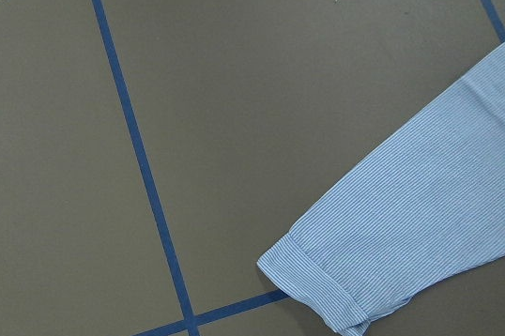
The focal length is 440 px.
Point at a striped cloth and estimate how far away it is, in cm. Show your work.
Position in the image: (415, 216)
Edges: (376, 149), (475, 266)
Span in the image = √((475 − 376)² + (266 − 149)²) = 153 px
True span ≈ 14.6 cm
Depth = focal length × true span ÷ span in the image = 440 × 14.6 ÷ 153 = 42.0 cm
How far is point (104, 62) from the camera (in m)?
0.47
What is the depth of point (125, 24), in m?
0.48
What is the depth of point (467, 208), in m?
0.43
